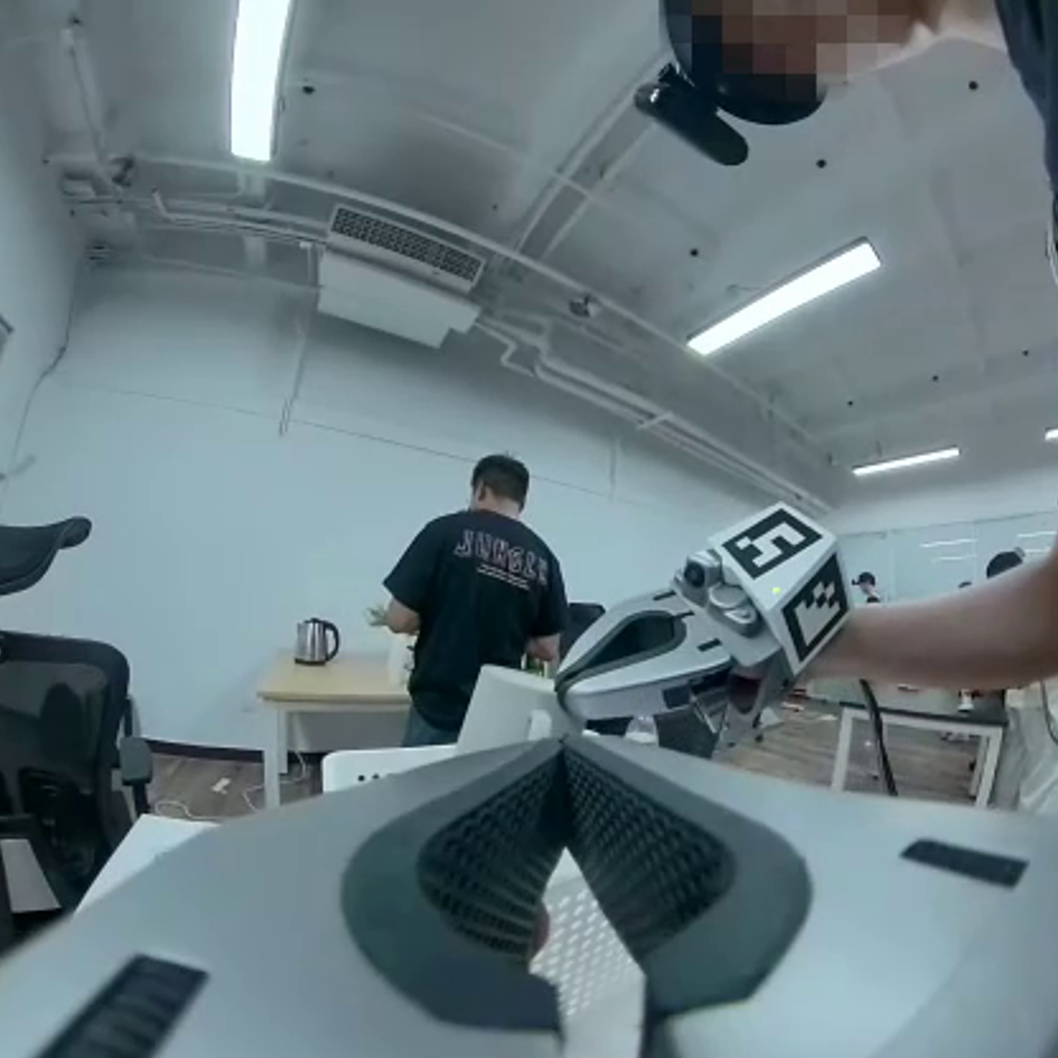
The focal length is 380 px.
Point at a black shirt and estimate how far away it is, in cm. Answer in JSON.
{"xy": [474, 621], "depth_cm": 105.7}
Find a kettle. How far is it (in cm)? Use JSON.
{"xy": [314, 642], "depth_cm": 170.7}
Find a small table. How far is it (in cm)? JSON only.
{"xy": [342, 693], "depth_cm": 130.8}
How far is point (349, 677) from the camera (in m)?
1.564
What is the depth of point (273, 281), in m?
1.943
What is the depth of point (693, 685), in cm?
22.3
